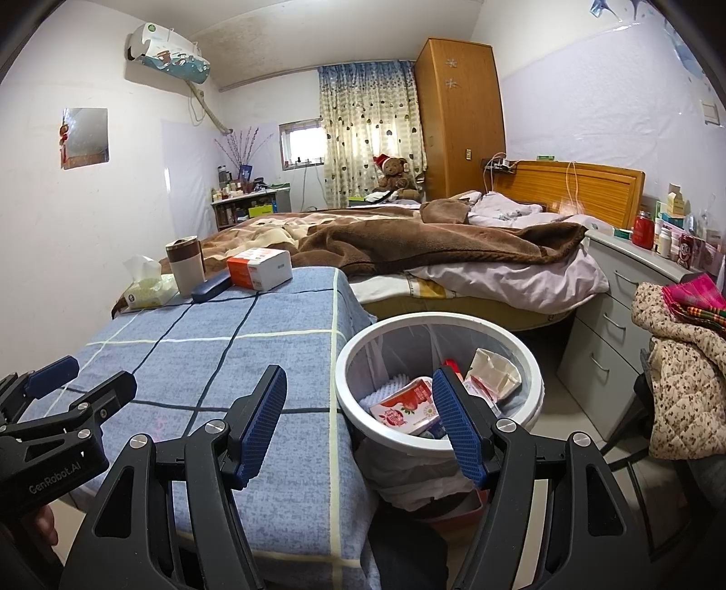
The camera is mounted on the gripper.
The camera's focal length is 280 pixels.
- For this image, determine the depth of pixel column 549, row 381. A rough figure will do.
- 33 inches
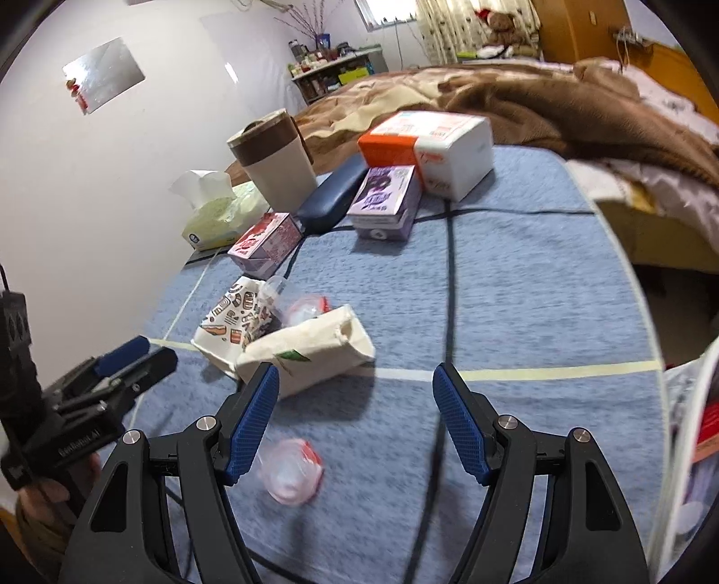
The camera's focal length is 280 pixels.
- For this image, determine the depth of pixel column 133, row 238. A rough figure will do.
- 37 inches
